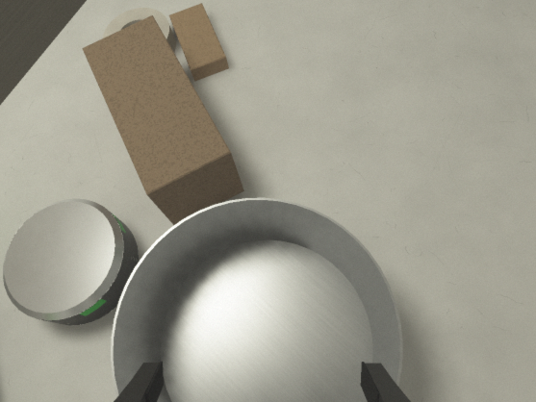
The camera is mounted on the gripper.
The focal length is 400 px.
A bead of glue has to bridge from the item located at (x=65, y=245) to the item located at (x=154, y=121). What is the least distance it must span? 1.2 in
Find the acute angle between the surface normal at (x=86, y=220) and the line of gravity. 0°
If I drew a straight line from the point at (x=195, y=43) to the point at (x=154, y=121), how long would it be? 4.7 in
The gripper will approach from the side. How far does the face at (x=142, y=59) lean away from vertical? 90°
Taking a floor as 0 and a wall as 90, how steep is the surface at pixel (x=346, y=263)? 86°
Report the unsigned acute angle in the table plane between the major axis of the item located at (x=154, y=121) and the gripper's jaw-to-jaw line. 63°
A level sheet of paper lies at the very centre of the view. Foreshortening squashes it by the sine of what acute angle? 66°
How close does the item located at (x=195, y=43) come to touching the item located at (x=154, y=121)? 0.4 in
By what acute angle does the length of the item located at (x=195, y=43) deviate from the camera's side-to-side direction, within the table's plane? 69°
